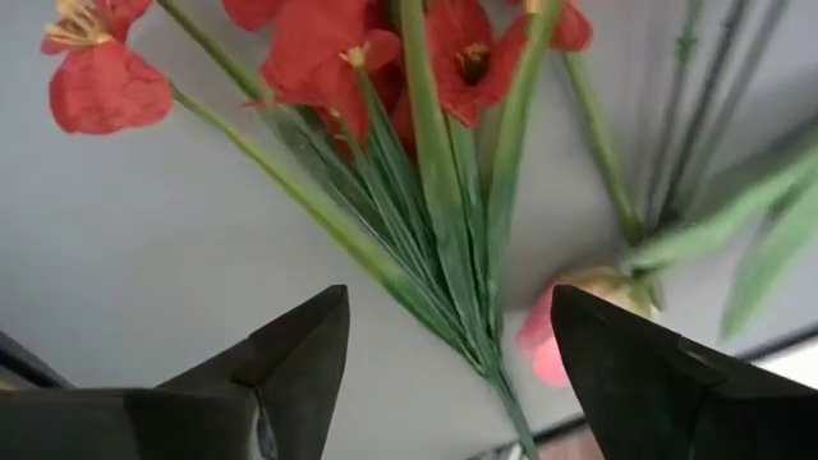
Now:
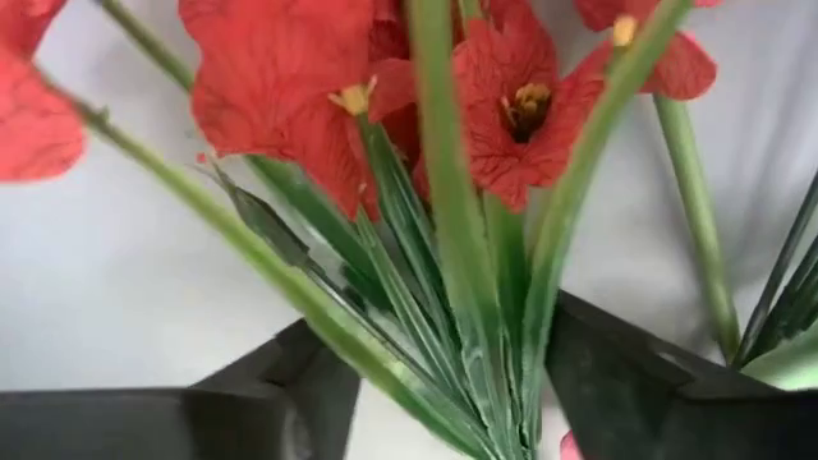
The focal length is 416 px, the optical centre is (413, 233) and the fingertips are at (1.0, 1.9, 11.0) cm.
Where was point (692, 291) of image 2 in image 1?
[604, 203]
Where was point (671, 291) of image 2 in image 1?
[590, 205]
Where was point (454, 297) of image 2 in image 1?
[431, 197]
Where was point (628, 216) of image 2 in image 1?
[553, 149]
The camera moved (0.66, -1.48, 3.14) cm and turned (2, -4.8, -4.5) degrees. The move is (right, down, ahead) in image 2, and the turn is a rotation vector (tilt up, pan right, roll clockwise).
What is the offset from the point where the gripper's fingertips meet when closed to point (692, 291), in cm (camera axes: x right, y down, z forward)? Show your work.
In image 1: (604, 203)
Lens distortion: small
Without the rotation = (604, 203) rotated by (-2, 4.8, 4.5) degrees = (649, 234)
Parallax in y = 234 - 291 = -57 px
Pixels from centre = 234 - 233 = 1 px
Depth = (focal length × move down - pixels from centre × move ahead) / parallax = (416 × (-1.48) - 1 × 3.14) / (-57) = (-615.68 - 3.14) / (-57) = -618.82 / (-57) = 10.9 cm
Right of the camera = (x - centre x) × depth / focal length = (692 - 413) × 10.9 / 416 = 7.3 cm
Down from the camera = (y - centre y) × depth / focal length = (291 - 233) × 10.9 / 416 = 1.5 cm
From the fingertips = (right, down, depth) - fingertips = (7.3, 1.5, 10.9) - (1.0, 1.9, 11.0) = (6.3, -0.4, -0.1) cm
Is that point where the fingertips would close? no
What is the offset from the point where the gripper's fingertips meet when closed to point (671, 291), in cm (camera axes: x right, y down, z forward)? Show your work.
In image 1: (590, 205)
Lens distortion: small
Without the rotation = (590, 205) rotated by (-2, 4.8, 4.5) degrees = (634, 235)
Parallax in y = 235 - 291 = -56 px
Pixels from centre = 235 - 233 = 2 px
Depth = (focal length × move down - pixels from centre × move ahead) / parallax = (416 × (-1.48) - 2 × 3.14) / (-56) = (-615.68 - 6.28) / (-56) = -621.96 / (-56) = 11.1 cm
Right of the camera = (x - centre x) × depth / focal length = (671 - 413) × 11.1 / 416 = 6.9 cm
Down from the camera = (y - centre y) × depth / focal length = (291 - 233) × 11.1 / 416 = 1.5 cm
From the fingertips = (right, down, depth) - fingertips = (6.9, 1.5, 11.1) - (1.0, 1.9, 11.0) = (5.9, -0.4, 0.1) cm
Is that point where the fingertips would close? no
